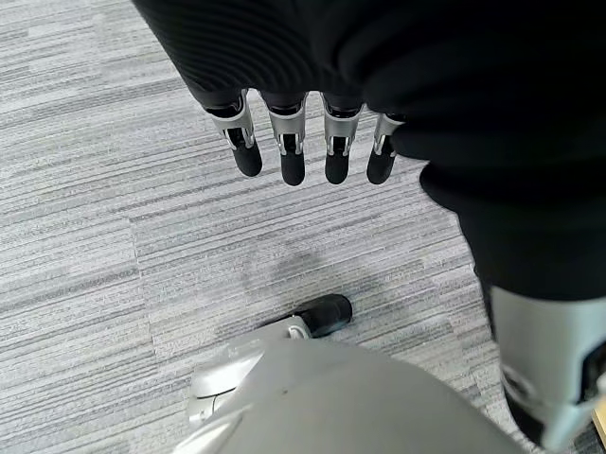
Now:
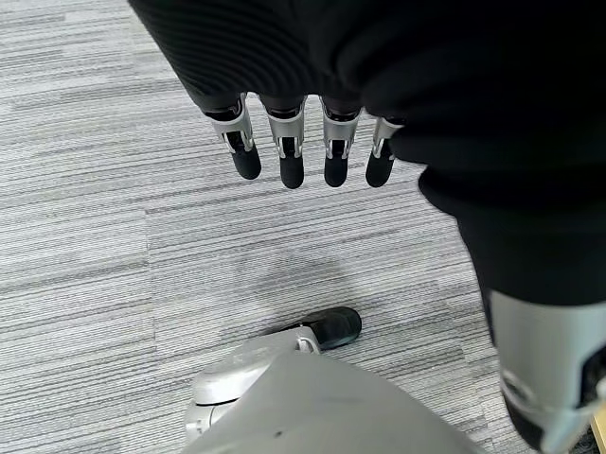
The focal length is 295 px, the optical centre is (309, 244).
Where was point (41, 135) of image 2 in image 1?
[17, 154]
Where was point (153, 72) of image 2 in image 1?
[123, 79]
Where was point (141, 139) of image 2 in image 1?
[118, 148]
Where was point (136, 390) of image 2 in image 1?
[140, 393]
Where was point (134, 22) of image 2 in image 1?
[99, 30]
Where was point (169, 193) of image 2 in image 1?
[151, 199]
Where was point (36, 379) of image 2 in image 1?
[41, 393]
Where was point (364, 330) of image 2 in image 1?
[355, 314]
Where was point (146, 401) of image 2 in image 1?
[150, 403]
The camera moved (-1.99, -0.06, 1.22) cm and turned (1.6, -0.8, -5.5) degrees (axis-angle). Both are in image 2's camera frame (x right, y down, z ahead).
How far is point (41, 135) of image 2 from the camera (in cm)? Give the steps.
Same point in image 1: (17, 154)
Lens distortion: small
Without the rotation = (17, 154) rotated by (-1.6, 0.8, 5.5) degrees = (37, 137)
Shift in x = 37 - 41 = -4 px, too small to triangulate
Depth: about 57.5 cm
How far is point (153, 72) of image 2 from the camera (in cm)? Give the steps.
Same point in image 1: (123, 79)
Lens distortion: small
Without the rotation = (123, 79) rotated by (-1.6, 0.8, 5.5) degrees = (147, 75)
Shift in x = 147 - 153 = -6 px, too small to triangulate
Depth: about 63.2 cm
